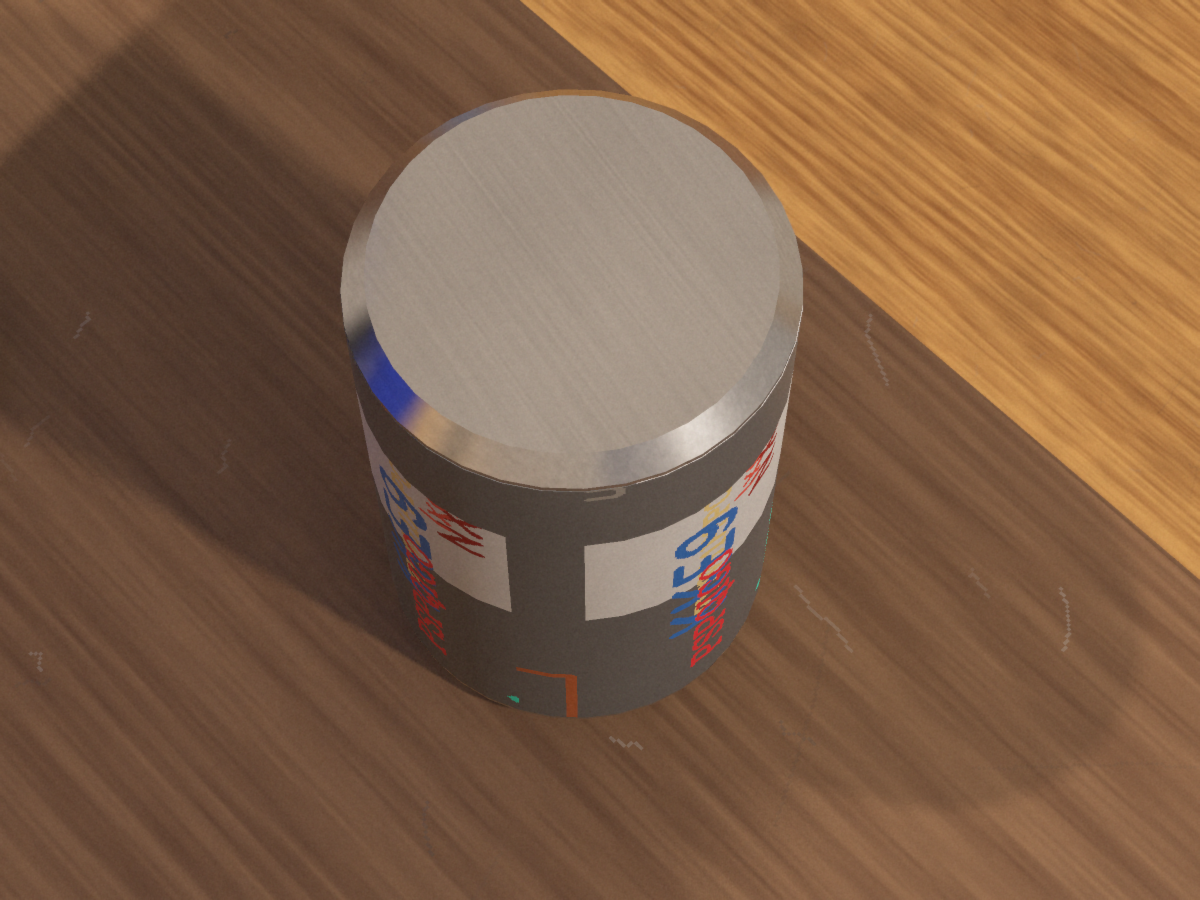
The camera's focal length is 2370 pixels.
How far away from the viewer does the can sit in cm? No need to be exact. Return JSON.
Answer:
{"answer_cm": 37}
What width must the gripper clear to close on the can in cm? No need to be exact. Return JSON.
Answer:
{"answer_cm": 7}
